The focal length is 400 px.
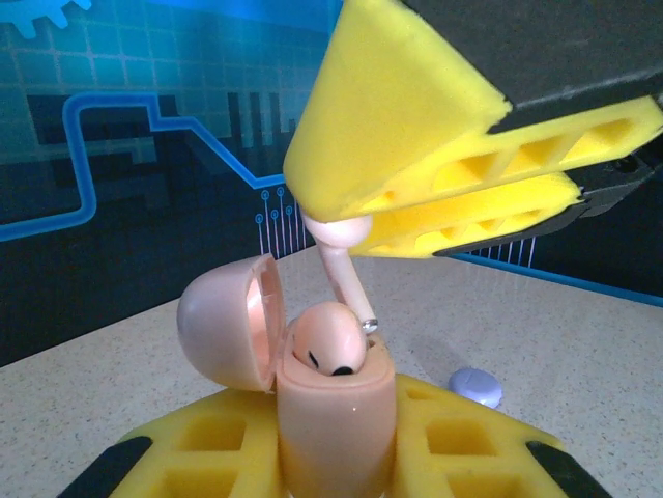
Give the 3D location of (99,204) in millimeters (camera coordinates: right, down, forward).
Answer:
(-294, -55, 508)

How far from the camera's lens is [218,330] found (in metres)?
0.06

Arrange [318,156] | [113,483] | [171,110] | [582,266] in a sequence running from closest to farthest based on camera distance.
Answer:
[113,483]
[318,156]
[171,110]
[582,266]

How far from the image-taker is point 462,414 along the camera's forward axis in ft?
0.22

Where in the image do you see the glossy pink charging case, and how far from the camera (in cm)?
(333, 425), 5.8 cm

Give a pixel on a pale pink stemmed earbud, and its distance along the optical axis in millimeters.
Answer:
(345, 278), 85 millimeters

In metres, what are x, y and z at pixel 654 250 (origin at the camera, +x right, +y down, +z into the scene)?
(0.484, 0.003, 0.598)

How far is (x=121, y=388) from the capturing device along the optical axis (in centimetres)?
41.6

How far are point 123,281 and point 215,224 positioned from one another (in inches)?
6.41

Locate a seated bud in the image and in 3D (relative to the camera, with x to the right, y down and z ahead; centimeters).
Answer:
[325, 348], at (-0.1, 1.6, 6.3)

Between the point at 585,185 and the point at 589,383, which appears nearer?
the point at 585,185

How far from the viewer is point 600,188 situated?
0.306 feet

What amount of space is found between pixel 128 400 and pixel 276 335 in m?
0.40

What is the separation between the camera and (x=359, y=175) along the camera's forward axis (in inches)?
2.67

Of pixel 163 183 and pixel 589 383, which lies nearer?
pixel 589 383

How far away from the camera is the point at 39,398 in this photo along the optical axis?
40.3cm

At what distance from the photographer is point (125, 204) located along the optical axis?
1.752ft

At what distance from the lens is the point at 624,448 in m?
0.34

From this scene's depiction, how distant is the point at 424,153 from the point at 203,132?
0.60m

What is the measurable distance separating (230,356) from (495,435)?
0.04 m
